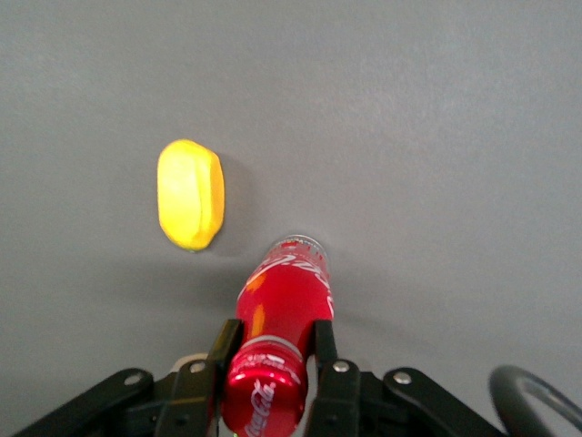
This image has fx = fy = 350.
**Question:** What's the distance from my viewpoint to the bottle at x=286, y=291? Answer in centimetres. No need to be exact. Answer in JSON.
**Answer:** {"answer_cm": 15}

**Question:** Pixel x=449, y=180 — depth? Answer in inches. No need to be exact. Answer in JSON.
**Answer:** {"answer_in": 11}

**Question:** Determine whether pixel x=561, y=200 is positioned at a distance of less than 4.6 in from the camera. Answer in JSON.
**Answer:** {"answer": false}

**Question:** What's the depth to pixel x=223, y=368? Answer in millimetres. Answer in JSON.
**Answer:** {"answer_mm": 116}

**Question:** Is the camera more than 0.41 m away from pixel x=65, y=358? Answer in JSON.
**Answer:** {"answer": false}

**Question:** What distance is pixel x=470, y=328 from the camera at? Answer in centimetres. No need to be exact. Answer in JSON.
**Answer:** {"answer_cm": 29}

